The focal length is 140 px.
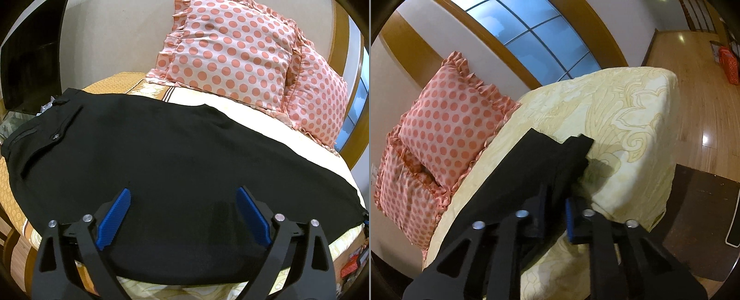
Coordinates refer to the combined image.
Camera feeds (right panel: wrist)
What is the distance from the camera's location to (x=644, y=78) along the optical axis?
0.147m

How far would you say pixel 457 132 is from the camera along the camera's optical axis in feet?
1.243

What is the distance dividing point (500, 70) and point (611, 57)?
1.069 m

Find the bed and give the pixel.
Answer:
(625, 110)

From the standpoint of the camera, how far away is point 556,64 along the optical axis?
103.5 cm

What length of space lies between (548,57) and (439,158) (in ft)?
3.470

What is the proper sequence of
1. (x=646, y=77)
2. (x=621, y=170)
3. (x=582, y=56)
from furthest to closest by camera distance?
(x=582, y=56) > (x=646, y=77) > (x=621, y=170)

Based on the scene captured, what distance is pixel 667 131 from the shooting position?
11.0 cm

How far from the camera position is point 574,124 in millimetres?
184

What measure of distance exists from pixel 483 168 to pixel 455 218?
16.2cm

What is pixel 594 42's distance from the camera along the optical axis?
102.1 centimetres

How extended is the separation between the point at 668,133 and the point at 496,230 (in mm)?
164

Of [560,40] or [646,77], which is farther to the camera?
[560,40]

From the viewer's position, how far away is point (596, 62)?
1.244m

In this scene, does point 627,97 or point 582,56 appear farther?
point 582,56

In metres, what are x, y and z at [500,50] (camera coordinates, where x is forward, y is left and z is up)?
(0.531, 0.266, 0.494)

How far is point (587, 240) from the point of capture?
61 millimetres

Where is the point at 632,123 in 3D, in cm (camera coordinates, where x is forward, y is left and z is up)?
(12.3, -7.6, 2.7)
